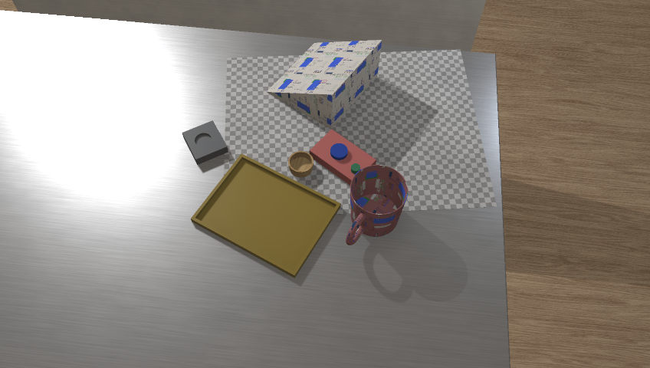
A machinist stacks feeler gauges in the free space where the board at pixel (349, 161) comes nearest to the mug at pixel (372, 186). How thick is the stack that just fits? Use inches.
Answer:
0.8 inches
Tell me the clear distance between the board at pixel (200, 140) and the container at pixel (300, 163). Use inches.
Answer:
4.1 inches
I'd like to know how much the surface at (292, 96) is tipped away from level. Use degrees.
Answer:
89°
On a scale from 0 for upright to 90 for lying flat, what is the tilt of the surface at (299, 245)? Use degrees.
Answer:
90°
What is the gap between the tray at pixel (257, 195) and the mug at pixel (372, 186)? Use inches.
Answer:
0.7 inches
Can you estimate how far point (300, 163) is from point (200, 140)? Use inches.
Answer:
6.6 inches
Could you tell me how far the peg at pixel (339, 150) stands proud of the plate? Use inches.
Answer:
0.3 inches
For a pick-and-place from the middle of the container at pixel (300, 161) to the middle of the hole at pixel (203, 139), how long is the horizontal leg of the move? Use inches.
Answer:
6.5 inches
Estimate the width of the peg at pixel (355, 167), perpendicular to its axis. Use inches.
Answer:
0.6 inches
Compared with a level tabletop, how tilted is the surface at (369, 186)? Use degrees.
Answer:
87°
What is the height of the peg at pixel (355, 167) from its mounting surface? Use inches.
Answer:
0.3 inches
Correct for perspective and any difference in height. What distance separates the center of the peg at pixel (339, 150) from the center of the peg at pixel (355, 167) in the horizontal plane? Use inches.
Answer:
1.6 inches
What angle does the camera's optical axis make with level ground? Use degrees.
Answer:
59°
